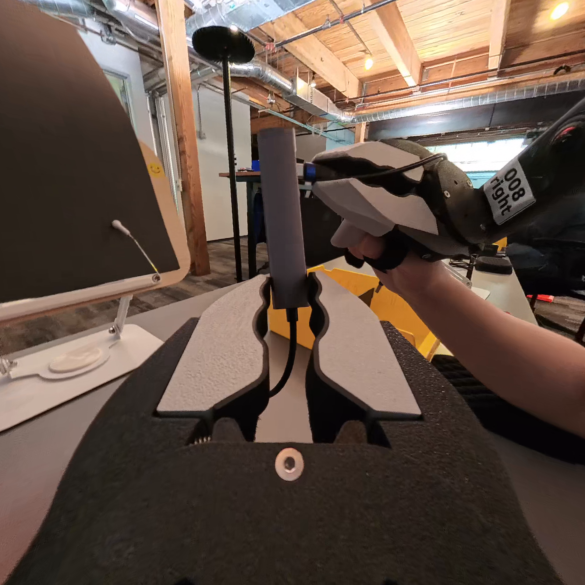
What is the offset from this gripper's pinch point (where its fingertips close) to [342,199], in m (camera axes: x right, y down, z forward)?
(0.031, -0.047, 0.003)

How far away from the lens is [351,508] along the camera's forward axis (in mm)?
44

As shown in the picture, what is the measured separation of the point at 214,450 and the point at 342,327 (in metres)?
0.056

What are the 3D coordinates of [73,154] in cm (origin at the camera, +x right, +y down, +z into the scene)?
(-28.5, -18.0, 32.0)

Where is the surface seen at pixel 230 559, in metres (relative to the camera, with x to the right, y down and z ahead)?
(-0.010, 0.042, 0.038)

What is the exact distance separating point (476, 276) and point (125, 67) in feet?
14.857

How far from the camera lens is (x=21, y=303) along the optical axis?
0.254m

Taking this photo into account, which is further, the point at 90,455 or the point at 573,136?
the point at 573,136

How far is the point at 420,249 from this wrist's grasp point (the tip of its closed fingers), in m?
0.092

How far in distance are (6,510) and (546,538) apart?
45.2 cm

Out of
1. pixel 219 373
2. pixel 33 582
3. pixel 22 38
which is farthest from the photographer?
pixel 22 38

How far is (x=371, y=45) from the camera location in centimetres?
418.4

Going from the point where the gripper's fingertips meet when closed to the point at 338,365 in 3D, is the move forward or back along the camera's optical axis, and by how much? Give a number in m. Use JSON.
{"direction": "back", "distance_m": 0.068}

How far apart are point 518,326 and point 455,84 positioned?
6.434m

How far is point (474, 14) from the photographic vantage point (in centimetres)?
347.0

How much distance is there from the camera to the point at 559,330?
197.3cm

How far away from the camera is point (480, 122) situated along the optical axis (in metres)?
4.824

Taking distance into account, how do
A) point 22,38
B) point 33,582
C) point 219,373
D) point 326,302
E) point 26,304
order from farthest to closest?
1. point 22,38
2. point 26,304
3. point 326,302
4. point 219,373
5. point 33,582

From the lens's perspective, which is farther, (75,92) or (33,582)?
(75,92)

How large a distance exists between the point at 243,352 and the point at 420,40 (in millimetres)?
6159

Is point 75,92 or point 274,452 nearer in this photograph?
point 274,452

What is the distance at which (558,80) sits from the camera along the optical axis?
3818 millimetres

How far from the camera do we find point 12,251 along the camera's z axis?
26.4 cm

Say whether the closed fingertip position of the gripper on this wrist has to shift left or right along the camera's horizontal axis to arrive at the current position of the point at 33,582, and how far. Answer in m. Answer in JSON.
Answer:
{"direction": "left", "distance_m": 0.040}

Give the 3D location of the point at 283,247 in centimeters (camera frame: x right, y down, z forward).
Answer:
(-0.5, -2.5, 13.5)

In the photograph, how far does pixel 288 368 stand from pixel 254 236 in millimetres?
2697

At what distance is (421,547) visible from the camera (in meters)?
0.040
